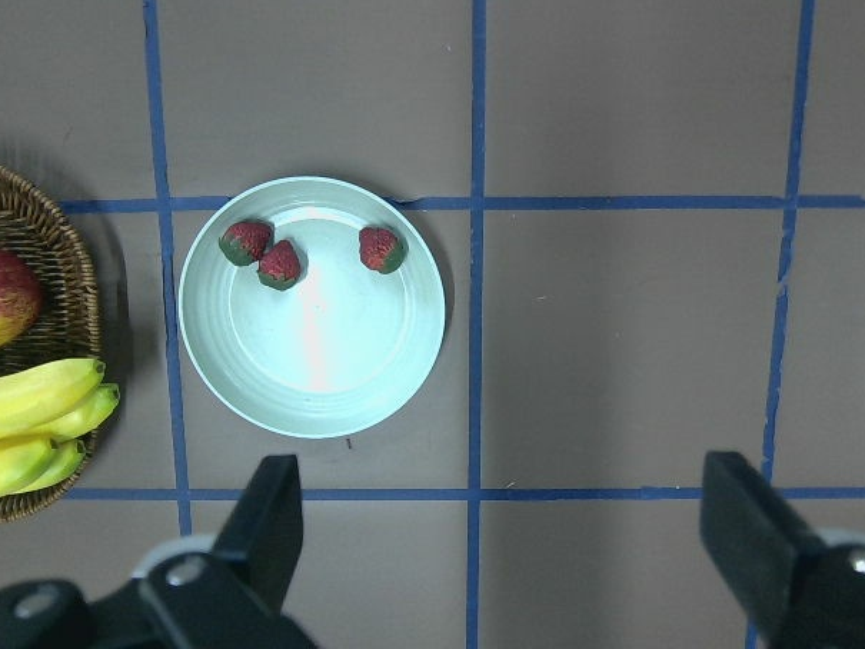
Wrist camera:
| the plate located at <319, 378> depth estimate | 52.8 cm |
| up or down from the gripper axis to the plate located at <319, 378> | down |
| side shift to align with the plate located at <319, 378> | 12.4 cm left |
